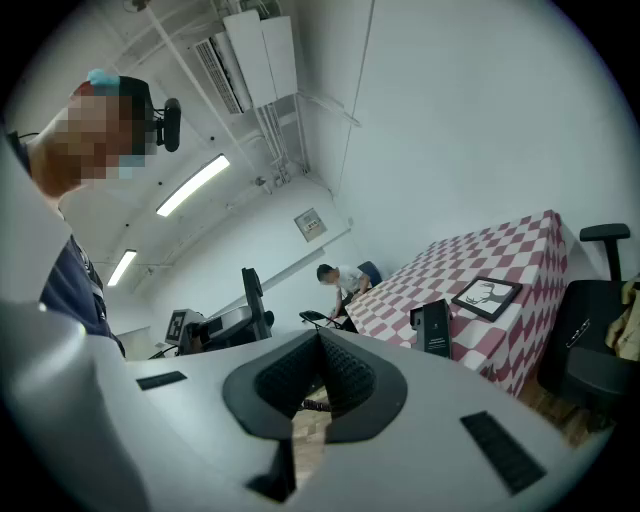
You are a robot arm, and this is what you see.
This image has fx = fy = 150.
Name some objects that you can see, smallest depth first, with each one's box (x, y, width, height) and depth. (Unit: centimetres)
1. black box: [410, 299, 42, 60], 33.6 cm
2. black office chair: [299, 310, 45, 20], 174.7 cm
3. black office chair: [358, 261, 24, 26], 220.3 cm

